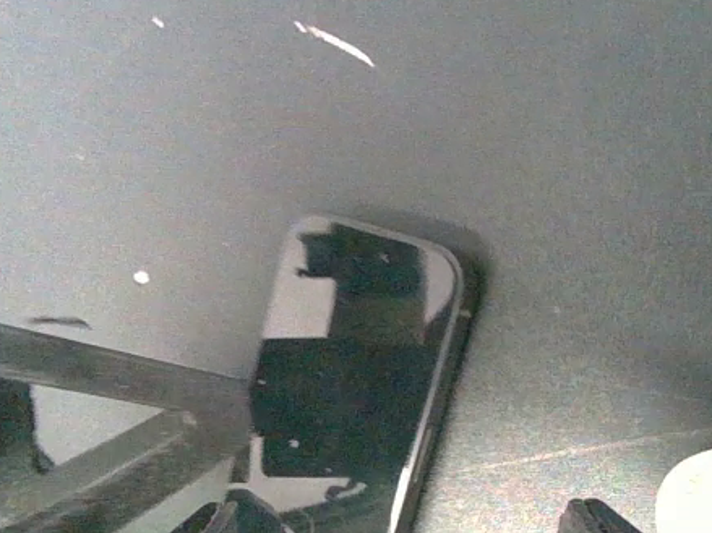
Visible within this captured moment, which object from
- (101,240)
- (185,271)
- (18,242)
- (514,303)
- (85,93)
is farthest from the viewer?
(18,242)

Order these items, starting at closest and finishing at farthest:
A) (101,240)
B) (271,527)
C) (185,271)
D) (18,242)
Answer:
(271,527), (185,271), (101,240), (18,242)

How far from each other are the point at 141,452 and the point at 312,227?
3.79 inches

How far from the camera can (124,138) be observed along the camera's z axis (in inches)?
11.84

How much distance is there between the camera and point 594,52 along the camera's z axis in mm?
158

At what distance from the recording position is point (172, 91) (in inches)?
11.00

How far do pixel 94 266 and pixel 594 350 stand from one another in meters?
0.240

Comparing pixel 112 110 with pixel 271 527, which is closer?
pixel 271 527

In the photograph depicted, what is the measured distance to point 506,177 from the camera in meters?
0.169

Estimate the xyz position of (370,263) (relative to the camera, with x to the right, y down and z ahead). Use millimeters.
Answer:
(5, -1, 189)

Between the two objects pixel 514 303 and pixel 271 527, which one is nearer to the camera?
pixel 514 303

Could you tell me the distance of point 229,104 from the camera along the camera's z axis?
25.2 centimetres

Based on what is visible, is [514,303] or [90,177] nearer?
[514,303]

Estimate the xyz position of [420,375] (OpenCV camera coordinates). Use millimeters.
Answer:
(18, 30, 175)

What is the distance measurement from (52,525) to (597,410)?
119 mm

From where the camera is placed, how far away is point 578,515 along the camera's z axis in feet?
0.276

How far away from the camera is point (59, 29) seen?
1.181 ft

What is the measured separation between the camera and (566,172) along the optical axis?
15.8cm

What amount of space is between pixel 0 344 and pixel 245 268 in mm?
117

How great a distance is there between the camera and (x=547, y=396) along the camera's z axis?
6.05 inches

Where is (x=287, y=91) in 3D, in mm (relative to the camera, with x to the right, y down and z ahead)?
(-24, -61, 230)

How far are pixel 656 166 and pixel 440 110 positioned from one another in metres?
0.065

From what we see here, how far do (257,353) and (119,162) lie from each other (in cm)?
13.4
